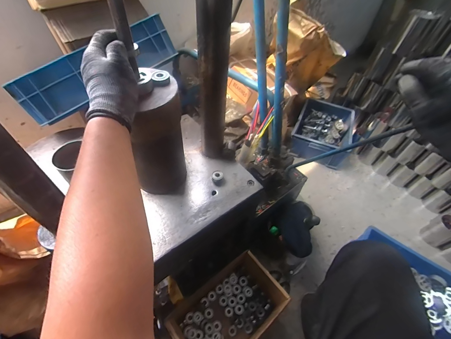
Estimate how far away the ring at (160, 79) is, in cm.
43.1
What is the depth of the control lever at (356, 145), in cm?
54.8
